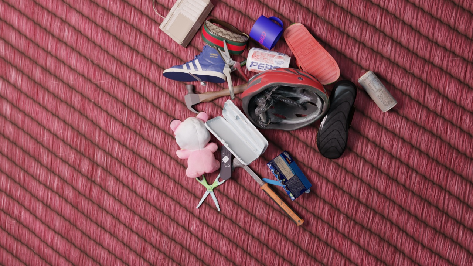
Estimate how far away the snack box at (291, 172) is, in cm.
113.5
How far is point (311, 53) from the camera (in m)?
1.09
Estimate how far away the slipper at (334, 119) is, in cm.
110.5
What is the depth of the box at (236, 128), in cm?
111.0
